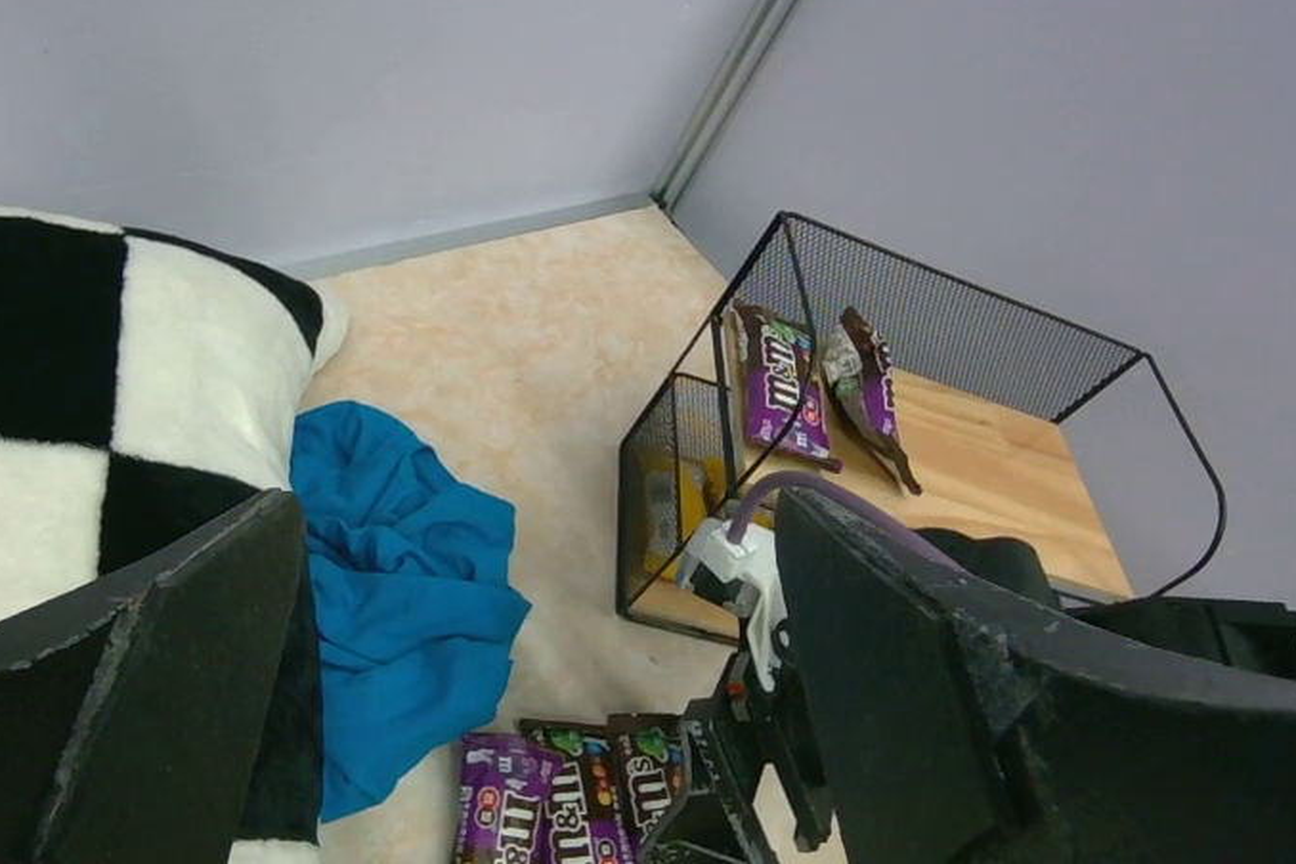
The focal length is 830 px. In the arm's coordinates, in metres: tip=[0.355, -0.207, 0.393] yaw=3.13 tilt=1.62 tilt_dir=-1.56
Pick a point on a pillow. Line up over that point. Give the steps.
Pillow: pixel (8, 377)
Going straight down, the gripper lands at: (367, 814)
Gap right in the image ≈ -0.171 m
Gap up in the image ≈ 0.150 m
Image right, in the arm's axes = (cos(yaw), sin(yaw)) = (cos(3.13), sin(3.13)) = (-1.000, 0.012)
Image up, in the arm's axes = (-sin(yaw), cos(yaw)) = (-0.012, -1.000)
Move = gap right * image right + gap up * image up = -0.171 * (-1.000, 0.012) + 0.150 * (-0.012, -1.000) = (0.169, -0.152) m
Goal = tip + move = (0.355, -0.207) + (0.169, -0.152) = (0.524, -0.359) m
Distance to move = sqrt(0.169^2 + (-0.152)^2) = 0.227 m
Lined up before moving (within 0.02 m)? 0.227 >= 0.02, so no
